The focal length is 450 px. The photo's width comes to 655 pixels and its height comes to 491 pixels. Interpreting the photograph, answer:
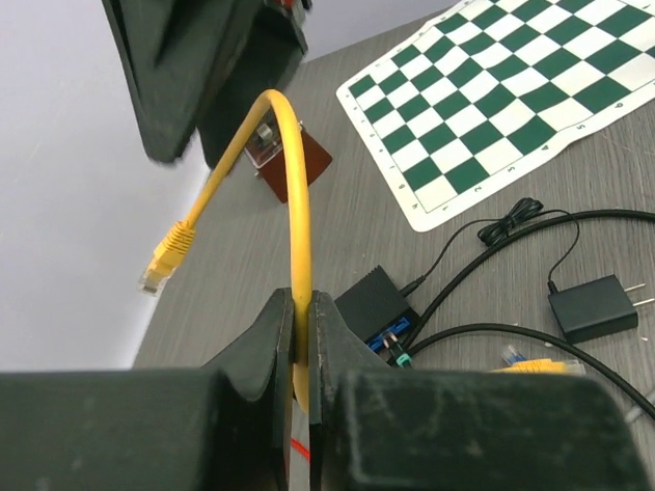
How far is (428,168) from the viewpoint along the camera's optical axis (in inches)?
20.48

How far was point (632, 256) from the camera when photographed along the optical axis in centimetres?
36.4

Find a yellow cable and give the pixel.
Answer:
[302, 235]

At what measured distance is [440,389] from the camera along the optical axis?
3.4 centimetres

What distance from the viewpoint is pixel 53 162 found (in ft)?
1.872

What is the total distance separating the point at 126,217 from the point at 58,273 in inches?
5.12

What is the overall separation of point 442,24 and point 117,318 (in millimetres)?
626

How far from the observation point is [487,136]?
501mm

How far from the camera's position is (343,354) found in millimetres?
91

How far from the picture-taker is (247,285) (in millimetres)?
571

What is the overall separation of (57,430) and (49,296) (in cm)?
61.4

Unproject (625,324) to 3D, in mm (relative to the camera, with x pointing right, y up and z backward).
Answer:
(215, -57, -331)

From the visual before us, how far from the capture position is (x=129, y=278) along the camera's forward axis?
64.2 cm

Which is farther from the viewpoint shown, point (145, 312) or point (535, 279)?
point (145, 312)

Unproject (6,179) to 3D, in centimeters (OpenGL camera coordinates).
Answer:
(-38.8, 8.0, -52.0)

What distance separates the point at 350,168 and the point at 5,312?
17.74 inches

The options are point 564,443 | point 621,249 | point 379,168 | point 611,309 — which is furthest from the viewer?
point 379,168

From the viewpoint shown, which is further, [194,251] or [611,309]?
[194,251]
